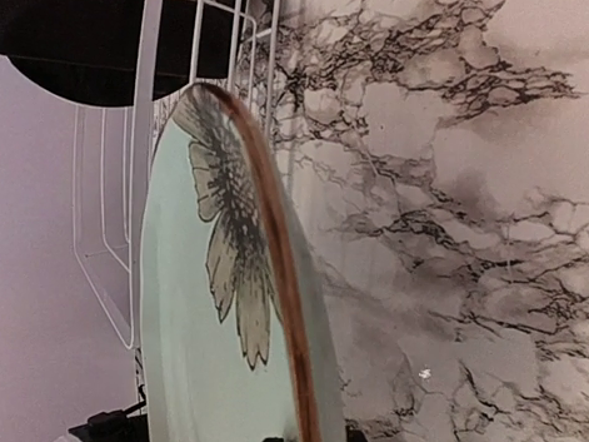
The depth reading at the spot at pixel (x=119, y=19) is 22 cm.
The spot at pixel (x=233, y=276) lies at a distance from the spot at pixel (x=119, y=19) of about 18 cm.
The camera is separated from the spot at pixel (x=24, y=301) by 58 cm.
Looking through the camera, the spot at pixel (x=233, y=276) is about 14 cm away.
